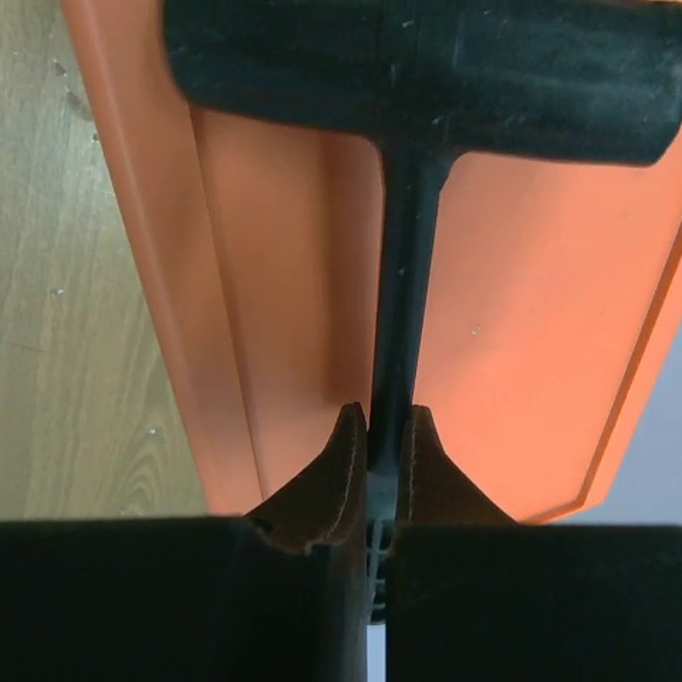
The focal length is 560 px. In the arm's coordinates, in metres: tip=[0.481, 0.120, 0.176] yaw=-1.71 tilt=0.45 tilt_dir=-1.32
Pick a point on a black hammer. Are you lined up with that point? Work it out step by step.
Black hammer: pixel (426, 57)
Spot straight below the gripper: (375, 388)
Gap right in the picture ≈ 0.003 m
Gap up in the picture ≈ 0.090 m
Picture right, in the arm's axes = (cos(yaw), sin(yaw)) = (cos(-1.71), sin(-1.71)) = (-0.139, -0.990)
Picture up, in the arm's axes = (-sin(yaw), cos(yaw)) = (0.990, -0.139)
Move = gap right × picture right + gap up × picture up = 0.003 × (-0.139, -0.990) + 0.090 × (0.990, -0.139) = (0.089, -0.015) m
New position = tip + move = (0.481, 0.120) + (0.089, -0.015) = (0.570, 0.105) m
Distance to move = √(0.089² + (-0.015)²) = 0.090 m
Lined up (within 0.02 m)? 0.090 ≥ 0.02, so no
